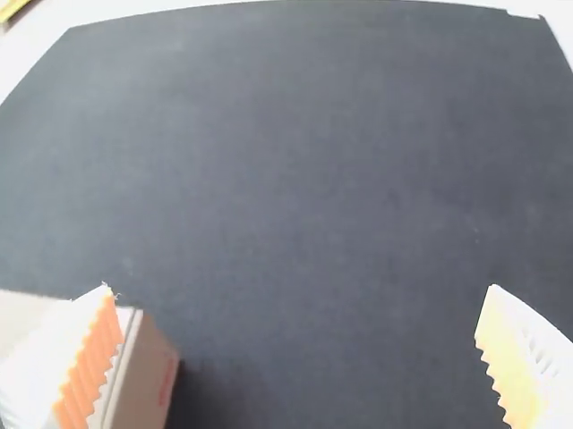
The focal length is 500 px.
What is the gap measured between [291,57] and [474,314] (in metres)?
0.469

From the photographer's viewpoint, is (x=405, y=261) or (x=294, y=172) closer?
(x=405, y=261)

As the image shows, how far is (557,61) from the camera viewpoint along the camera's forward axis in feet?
2.087

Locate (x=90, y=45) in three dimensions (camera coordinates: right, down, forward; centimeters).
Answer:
(-40.9, -36.5, 85.6)

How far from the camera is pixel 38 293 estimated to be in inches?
18.33

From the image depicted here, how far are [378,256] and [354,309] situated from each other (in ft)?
0.200

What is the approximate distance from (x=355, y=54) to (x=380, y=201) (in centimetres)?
29.4

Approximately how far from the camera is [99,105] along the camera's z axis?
68.7cm

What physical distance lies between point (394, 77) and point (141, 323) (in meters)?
0.472

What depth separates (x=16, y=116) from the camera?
2.378 feet

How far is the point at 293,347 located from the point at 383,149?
0.254 meters

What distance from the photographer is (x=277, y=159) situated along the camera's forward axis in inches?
21.60

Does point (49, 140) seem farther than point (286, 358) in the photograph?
Yes

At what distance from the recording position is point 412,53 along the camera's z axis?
670mm

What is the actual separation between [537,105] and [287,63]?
36.3cm

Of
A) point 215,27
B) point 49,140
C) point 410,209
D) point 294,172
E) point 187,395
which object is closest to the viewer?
point 187,395

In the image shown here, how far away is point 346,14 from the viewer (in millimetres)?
772

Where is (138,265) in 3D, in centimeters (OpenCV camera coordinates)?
(-15.5, 4.1, 47.4)

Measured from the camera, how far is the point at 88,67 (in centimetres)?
78.7

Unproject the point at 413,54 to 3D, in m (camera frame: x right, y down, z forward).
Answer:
(0.176, -0.252, 0.668)

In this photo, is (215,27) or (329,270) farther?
(215,27)

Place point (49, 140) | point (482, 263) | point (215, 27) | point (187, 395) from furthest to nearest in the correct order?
1. point (215, 27)
2. point (49, 140)
3. point (482, 263)
4. point (187, 395)

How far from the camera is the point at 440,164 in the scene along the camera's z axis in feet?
1.690
